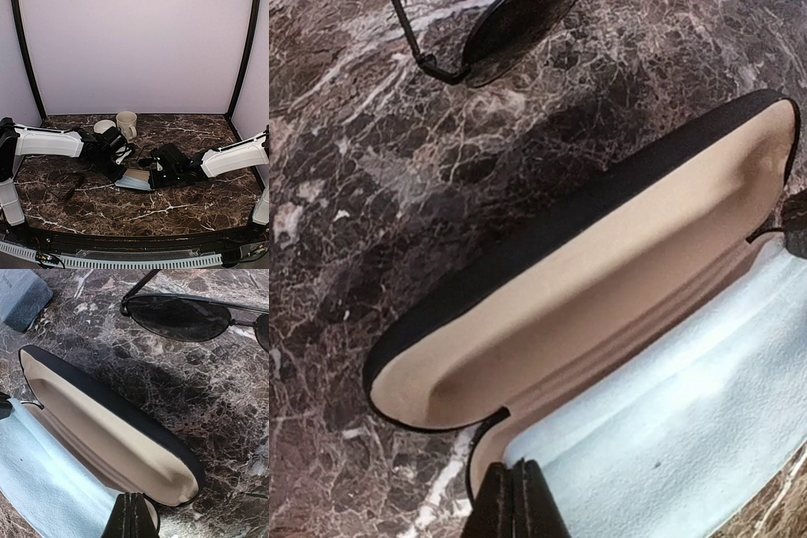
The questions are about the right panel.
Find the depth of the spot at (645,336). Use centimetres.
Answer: approx. 12.0 cm
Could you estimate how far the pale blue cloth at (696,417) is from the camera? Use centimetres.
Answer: approx. 10.2 cm
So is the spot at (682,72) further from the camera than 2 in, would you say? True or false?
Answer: true
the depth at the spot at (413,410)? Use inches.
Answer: approx. 4.0 in
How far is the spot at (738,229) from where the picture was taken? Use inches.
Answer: approx. 5.1 in
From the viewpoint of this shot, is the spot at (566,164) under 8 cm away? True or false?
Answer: false
